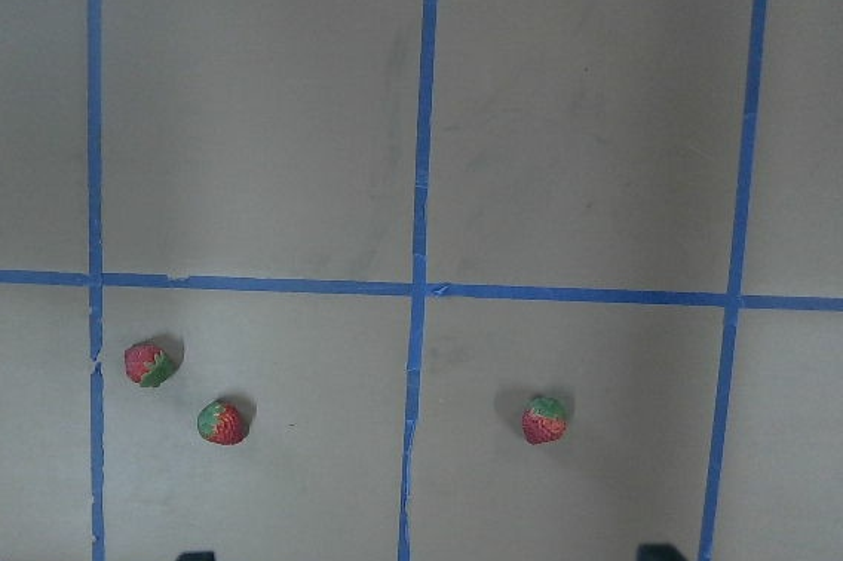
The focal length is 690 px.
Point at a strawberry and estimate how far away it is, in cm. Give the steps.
Position in the image: (221, 425)
Edge pixels: (198, 422), (242, 422)
Span in pixels = 242 − 198 = 44 px
Real span ≈ 3.2 cm
Distance from the camera = focal length × real span ÷ span in pixels = 690 × 3.2 ÷ 44 = 50.2 cm
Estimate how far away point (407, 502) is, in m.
0.540
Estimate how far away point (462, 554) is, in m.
0.545
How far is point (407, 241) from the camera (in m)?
0.515
